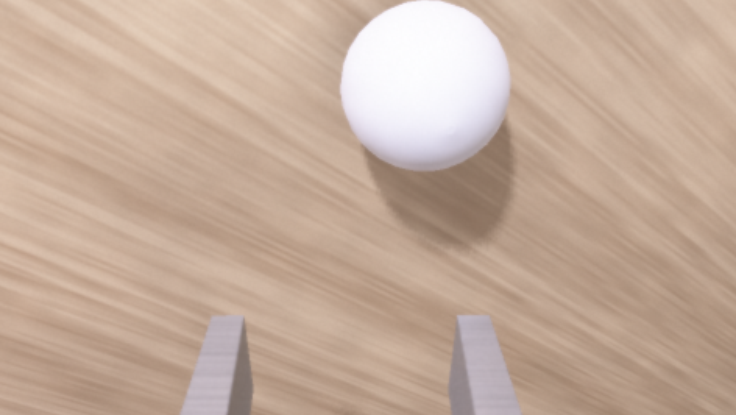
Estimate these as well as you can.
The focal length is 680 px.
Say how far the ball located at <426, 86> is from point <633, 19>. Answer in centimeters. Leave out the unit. 7.9
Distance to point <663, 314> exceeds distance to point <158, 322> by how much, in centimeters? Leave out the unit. 5.5
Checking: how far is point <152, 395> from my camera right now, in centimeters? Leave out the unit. 23.6
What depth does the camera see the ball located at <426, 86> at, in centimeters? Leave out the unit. 14.2
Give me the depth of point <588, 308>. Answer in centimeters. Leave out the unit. 25.8
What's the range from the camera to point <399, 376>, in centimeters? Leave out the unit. 25.9
